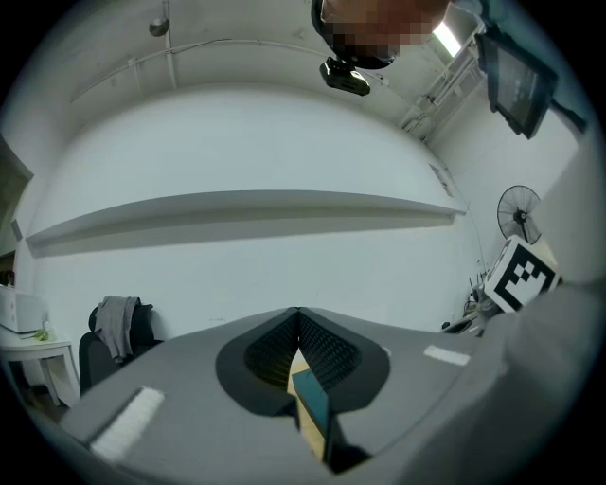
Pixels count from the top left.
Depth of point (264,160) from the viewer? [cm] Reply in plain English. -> In camera coordinates, point (264,160) has a depth of 63 cm.
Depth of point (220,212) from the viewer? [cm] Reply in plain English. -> In camera coordinates, point (220,212) has a depth of 65 cm.
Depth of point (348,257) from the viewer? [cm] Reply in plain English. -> In camera coordinates, point (348,257) has a depth of 78 cm.
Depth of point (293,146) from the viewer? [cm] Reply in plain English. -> In camera coordinates, point (293,146) has a depth of 72 cm.
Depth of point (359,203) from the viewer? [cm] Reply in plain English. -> In camera coordinates, point (359,203) has a depth of 84 cm.
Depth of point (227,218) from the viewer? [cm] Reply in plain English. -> In camera coordinates, point (227,218) has a depth of 66 cm.
